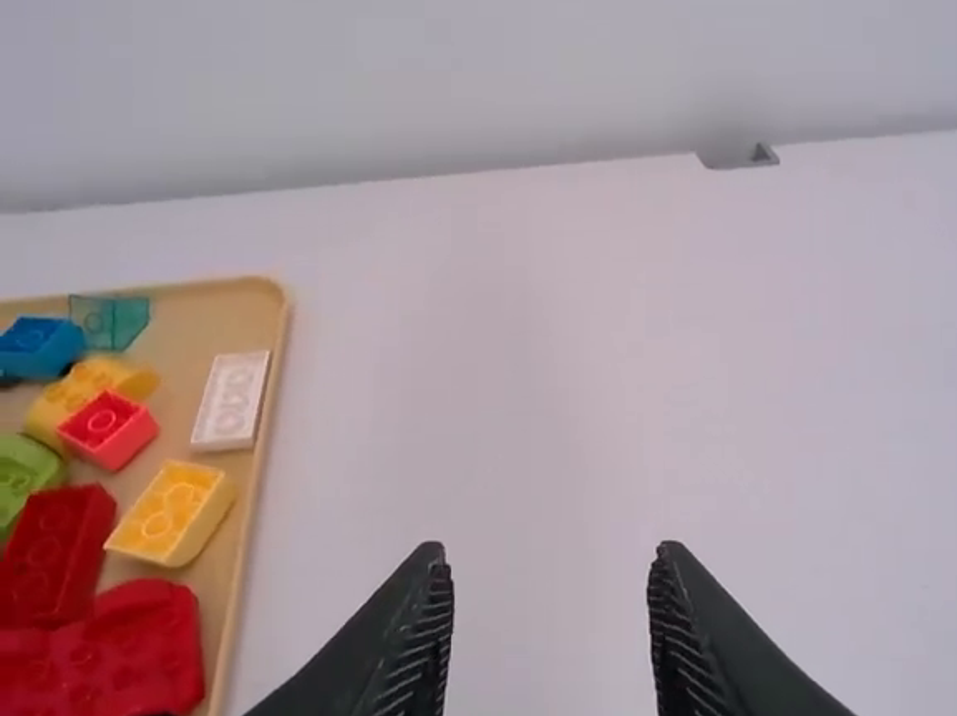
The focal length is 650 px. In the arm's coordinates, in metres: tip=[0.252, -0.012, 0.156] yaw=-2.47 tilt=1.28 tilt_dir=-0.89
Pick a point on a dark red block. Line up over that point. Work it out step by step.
Dark red block: pixel (58, 554)
Where the gripper would land: below the picture
Offset right in the picture ≈ -0.222 m
Offset up in the picture ≈ 0.097 m
Picture right, in the arm's axes = (cos(yaw), sin(yaw)) = (cos(-2.47), sin(-2.47)) = (-0.783, -0.622)
Picture up, in the arm's axes = (-sin(yaw), cos(yaw)) = (0.622, -0.783)
Move = offset right × picture right + offset up × picture up = -0.222 × (-0.783, -0.622) + 0.097 × (0.622, -0.783) = (0.234, 0.062) m
New position = tip + move = (0.252, -0.012) + (0.234, 0.062) = (0.486, 0.050) m
Length of the move = √(0.234² + 0.062²) = 0.242 m
Already lined up (within 0.02 m)? 0.242 ≥ 0.02, so no
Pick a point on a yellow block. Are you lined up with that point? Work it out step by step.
Yellow block: pixel (171, 512)
Where the gripper would land: below the picture
Offset right in the picture ≈ -0.179 m
Offset up in the picture ≈ 0.118 m
Picture right, in the arm's axes = (cos(yaw), sin(yaw)) = (cos(-2.47), sin(-2.47)) = (-0.783, -0.622)
Picture up, in the arm's axes = (-sin(yaw), cos(yaw)) = (0.622, -0.783)
Move = offset right × picture right + offset up × picture up = -0.179 × (-0.783, -0.622) + 0.118 × (0.622, -0.783) = (0.214, 0.019) m
New position = tip + move = (0.252, -0.012) + (0.214, 0.019) = (0.466, 0.007) m
Length of the move = √(0.214² + 0.019²) = 0.215 m
Lined up (within 0.02 m)? 0.215 ≥ 0.02, so no
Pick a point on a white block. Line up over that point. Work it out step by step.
White block: pixel (229, 401)
Where the gripper would land: below the picture
Offset right in the picture ≈ -0.184 m
Offset up in the picture ≈ 0.196 m
Picture right, in the arm's axes = (cos(yaw), sin(yaw)) = (cos(-2.47), sin(-2.47)) = (-0.783, -0.622)
Picture up, in the arm's axes = (-sin(yaw), cos(yaw)) = (0.622, -0.783)
Move = offset right × picture right + offset up × picture up = -0.184 × (-0.783, -0.622) + 0.196 × (0.622, -0.783) = (0.266, -0.039) m
New position = tip + move = (0.252, -0.012) + (0.266, -0.039) = (0.518, -0.051) m
Length of the move = √(0.266² + (-0.039)²) = 0.269 m
Already lined up (within 0.02 m)? 0.269 ≥ 0.02, so no
